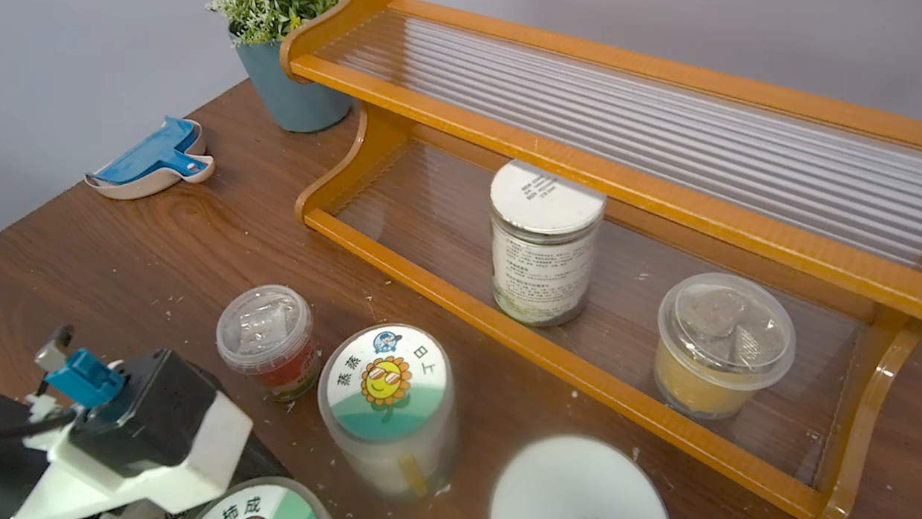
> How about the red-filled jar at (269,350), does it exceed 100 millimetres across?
nope
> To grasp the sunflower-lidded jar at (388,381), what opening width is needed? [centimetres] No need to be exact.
Just about 8 centimetres.
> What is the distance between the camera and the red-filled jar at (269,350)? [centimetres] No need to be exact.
Roughly 37 centimetres.
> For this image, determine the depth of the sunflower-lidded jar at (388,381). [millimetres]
Somewhere near 317 millimetres.
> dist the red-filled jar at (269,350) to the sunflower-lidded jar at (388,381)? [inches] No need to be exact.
That's roughly 4 inches.
